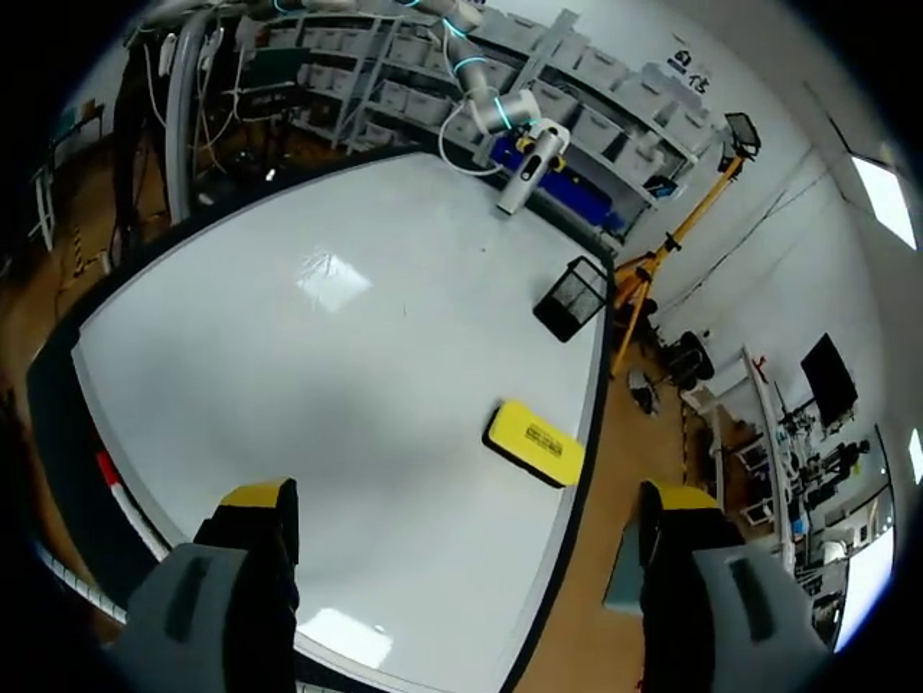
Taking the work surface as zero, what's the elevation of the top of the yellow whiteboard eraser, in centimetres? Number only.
2.7
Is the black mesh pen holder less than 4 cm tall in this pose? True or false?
false
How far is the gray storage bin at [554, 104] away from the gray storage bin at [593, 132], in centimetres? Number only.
29.3
